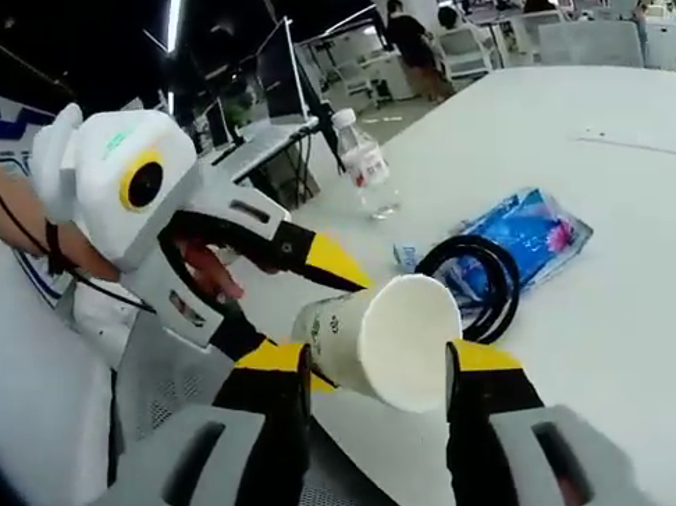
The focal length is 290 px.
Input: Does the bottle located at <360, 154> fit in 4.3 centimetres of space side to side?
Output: No.
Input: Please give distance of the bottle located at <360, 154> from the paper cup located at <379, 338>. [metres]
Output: 0.326 metres.
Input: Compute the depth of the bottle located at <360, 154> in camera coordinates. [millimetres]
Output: 410 millimetres.
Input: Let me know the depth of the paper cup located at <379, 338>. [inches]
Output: 4.5 inches.
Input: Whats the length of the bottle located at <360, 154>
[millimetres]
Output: 174 millimetres.
